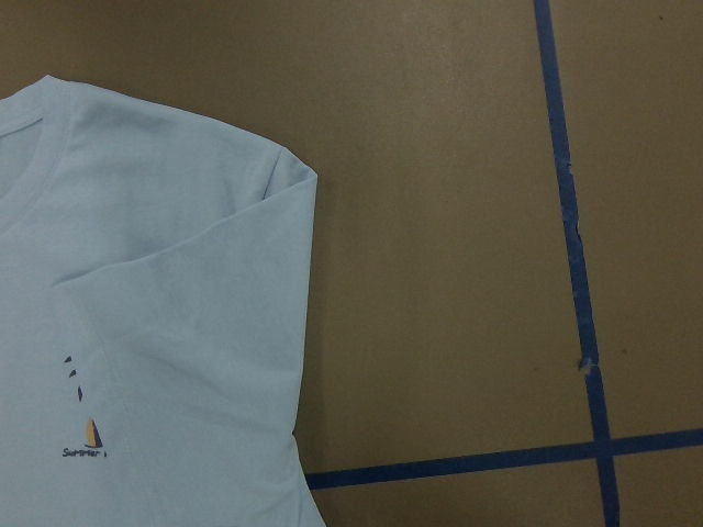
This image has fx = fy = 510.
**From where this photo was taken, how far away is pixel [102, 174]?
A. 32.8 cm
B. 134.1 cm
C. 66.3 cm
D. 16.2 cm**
A. 32.8 cm

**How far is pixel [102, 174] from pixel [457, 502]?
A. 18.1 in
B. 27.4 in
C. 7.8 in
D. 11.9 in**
D. 11.9 in

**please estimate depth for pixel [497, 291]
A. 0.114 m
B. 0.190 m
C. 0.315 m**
C. 0.315 m

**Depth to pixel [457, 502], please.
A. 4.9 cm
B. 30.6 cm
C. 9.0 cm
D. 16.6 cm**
B. 30.6 cm

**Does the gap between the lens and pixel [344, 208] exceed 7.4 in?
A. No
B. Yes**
B. Yes

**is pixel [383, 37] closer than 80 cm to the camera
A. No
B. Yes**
B. Yes

